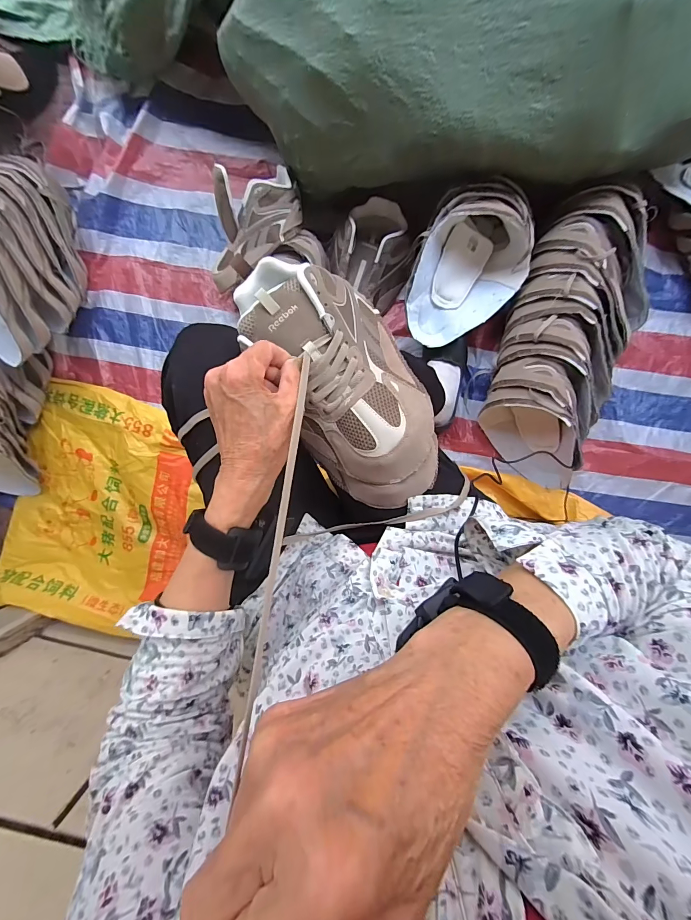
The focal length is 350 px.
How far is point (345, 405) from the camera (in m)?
0.316
